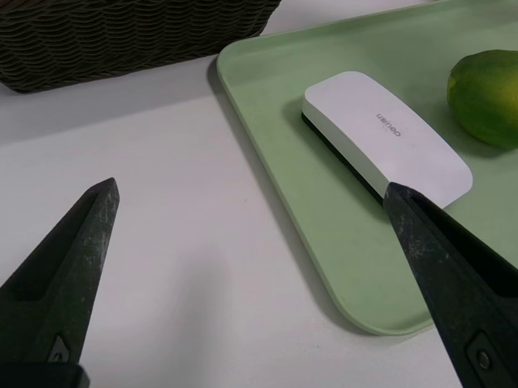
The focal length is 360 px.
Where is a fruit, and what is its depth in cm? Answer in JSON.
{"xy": [511, 91], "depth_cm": 24.1}
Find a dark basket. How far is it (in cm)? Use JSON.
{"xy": [48, 43], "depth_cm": 25.4}
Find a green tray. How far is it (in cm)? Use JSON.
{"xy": [404, 45], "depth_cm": 34.8}
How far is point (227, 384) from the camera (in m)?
0.20
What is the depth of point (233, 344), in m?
0.21
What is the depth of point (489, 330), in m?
0.07
